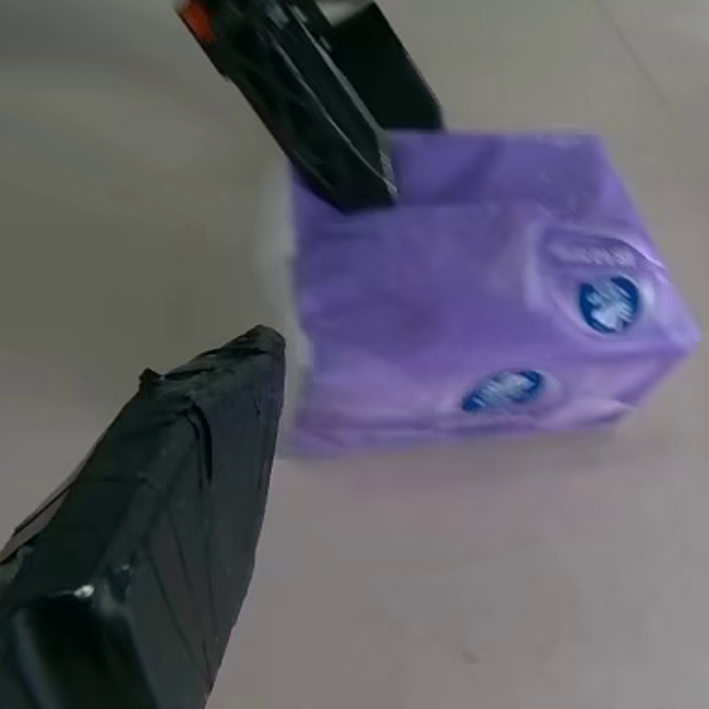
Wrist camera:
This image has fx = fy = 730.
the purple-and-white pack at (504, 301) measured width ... 11 cm
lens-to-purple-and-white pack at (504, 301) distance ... 20 cm
